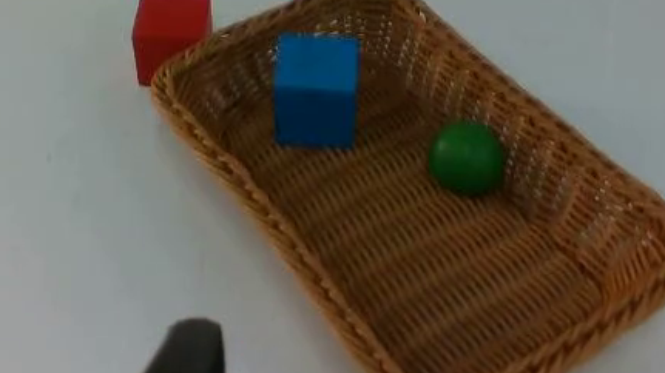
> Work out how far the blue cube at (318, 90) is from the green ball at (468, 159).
10 centimeters
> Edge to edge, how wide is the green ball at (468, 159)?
4 centimeters
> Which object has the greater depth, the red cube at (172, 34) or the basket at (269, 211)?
The red cube
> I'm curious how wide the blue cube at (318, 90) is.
5 centimeters
